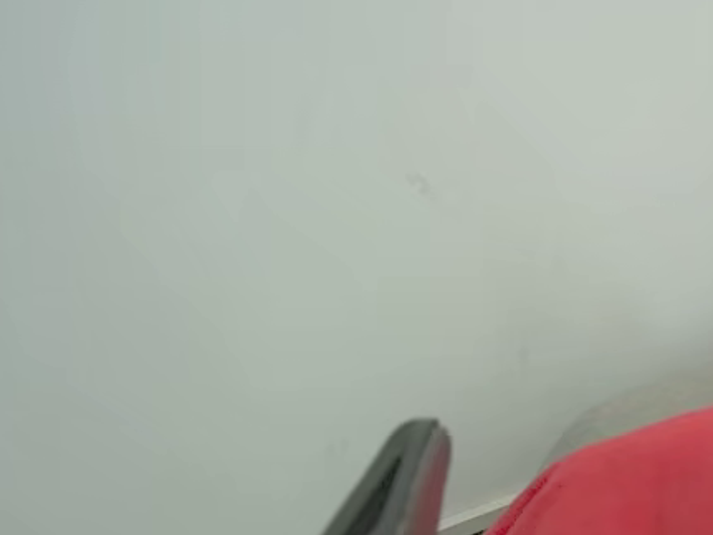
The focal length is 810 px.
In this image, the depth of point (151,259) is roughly 0.626 m.
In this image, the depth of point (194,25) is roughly 0.591 m.
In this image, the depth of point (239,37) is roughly 0.607 m.
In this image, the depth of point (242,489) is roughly 0.721 m.
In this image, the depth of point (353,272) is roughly 0.703 m.
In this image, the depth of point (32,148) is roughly 0.573 m.
